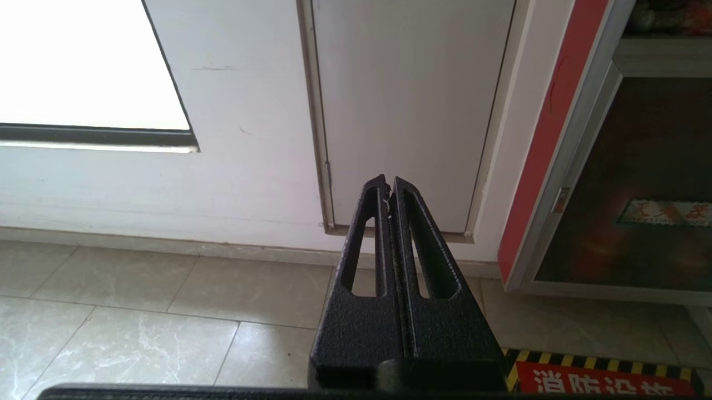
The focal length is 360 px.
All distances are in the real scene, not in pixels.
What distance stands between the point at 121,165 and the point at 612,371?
1.862m

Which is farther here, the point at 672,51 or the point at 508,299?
the point at 508,299

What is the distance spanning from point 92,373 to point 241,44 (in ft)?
3.981

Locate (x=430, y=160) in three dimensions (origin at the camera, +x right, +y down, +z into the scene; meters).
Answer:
(0.240, -0.136, 1.189)

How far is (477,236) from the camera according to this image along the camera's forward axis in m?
1.332

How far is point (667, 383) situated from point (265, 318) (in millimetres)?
1352

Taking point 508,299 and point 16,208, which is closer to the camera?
point 508,299

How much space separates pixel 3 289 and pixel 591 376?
7.545ft

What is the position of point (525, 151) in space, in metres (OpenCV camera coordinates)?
(0.501, -0.150, 1.079)

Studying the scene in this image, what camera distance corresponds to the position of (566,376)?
1.152 meters

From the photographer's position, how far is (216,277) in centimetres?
151.6

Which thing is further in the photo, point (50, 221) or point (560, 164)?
point (50, 221)

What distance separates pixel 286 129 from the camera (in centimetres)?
115.0

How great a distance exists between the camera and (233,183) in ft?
4.357

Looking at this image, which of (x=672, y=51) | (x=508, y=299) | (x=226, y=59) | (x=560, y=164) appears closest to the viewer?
(x=672, y=51)

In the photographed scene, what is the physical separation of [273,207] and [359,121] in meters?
0.490

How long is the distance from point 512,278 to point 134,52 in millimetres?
1409

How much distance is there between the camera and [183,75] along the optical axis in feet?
3.534

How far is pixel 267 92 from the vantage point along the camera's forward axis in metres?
1.076

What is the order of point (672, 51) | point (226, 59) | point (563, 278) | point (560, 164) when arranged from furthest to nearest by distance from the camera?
point (563, 278), point (226, 59), point (560, 164), point (672, 51)

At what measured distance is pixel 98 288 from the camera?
4.919 ft

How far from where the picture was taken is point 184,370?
1223 millimetres

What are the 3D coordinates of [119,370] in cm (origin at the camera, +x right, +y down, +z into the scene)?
(-82.5, 58.4, 123.4)
